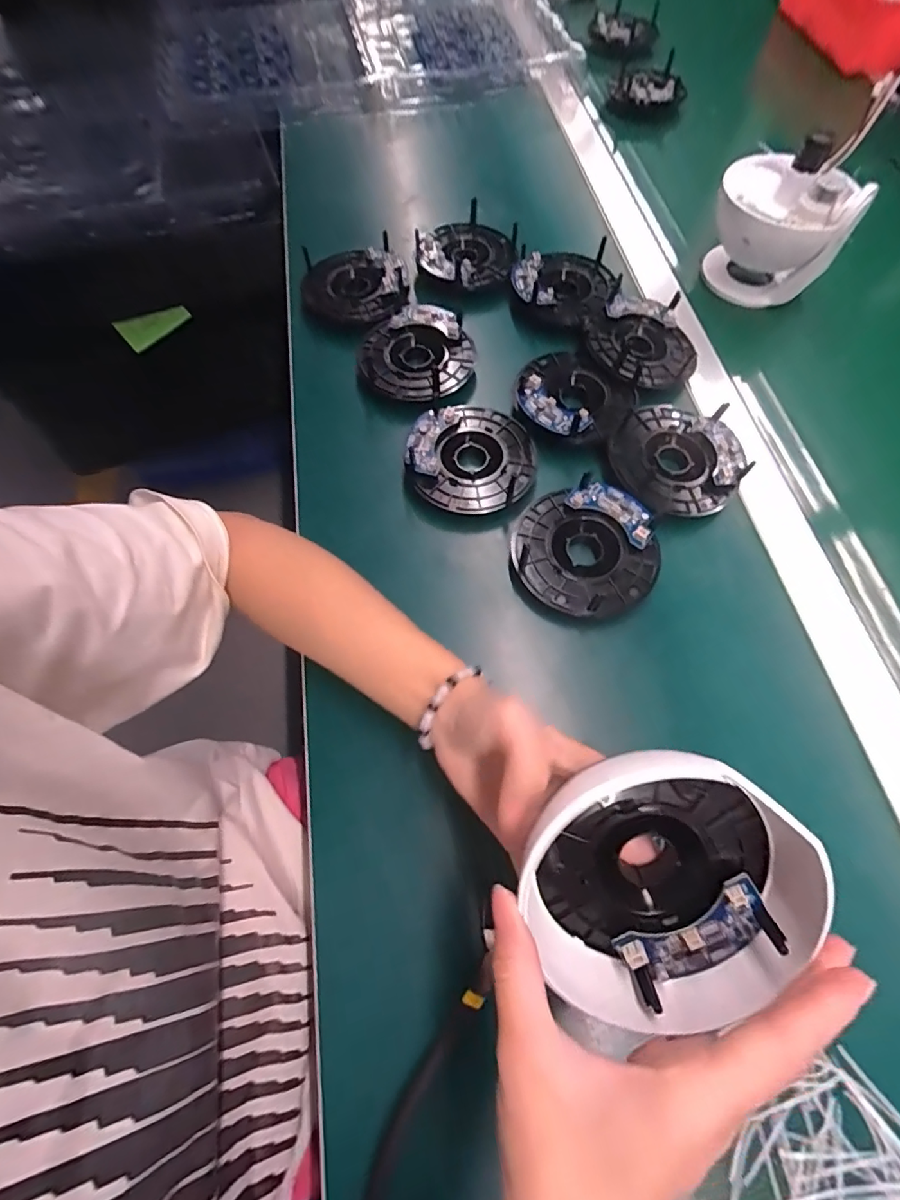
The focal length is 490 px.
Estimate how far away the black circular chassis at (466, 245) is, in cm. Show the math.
Edges: (414, 248), (517, 248)
Real span ≈ 10.1 cm
Apparent span = 517 - 414 = 103 px
Distance from the camera = focal length * real span / apparent span = 490 * 10.1 / 103 = 48.0 cm
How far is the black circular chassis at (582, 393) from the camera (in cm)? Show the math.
Edges: (523, 367), (612, 432)
Real span ≈ 9.1 cm
Apparent span = sqrt((612 - 523)^2 + (432 - 367)^2) = 110 px
Distance from the camera = focal length * real span / apparent span = 490 * 9.1 / 110 = 40.5 cm
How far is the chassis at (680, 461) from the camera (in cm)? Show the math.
Edges: (608, 461), (754, 461)
Real span ≈ 11.3 cm
Apparent span = 754 - 608 = 146 px
Distance from the camera = focal length * real span / apparent span = 490 * 11.3 / 146 = 37.9 cm
